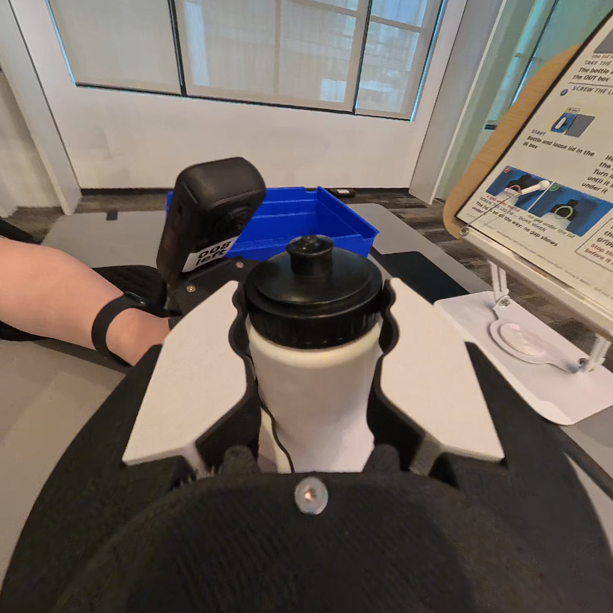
Which of the two, the point at (150, 483) or the point at (106, 130), is further from the camera? the point at (106, 130)
If you measured from the camera, would the point at (563, 184) or the point at (169, 161) be closer? the point at (563, 184)
Compute the norm of the vector from the point at (563, 184) to the point at (207, 35). Measure in m. 2.82 metres
How far does the point at (437, 227) lie from the point of view of this shot? Measure in m. 2.68 metres
Which lies at the greater depth: the point at (446, 61) or the point at (207, 35)? the point at (446, 61)
distance from the point at (106, 130) to the point at (446, 61)? Measure in m. 3.15 metres
Tell me how far it is between the point at (169, 161) and the point at (437, 227). Measure in m. 2.52 metres
